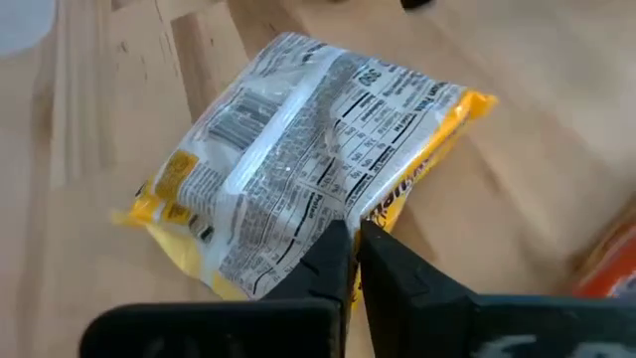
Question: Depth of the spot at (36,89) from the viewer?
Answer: 22.3cm.

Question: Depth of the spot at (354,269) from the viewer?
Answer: 9.0cm.

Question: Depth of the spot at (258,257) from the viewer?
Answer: 12.0cm.

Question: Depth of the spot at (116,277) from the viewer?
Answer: 15.1cm.

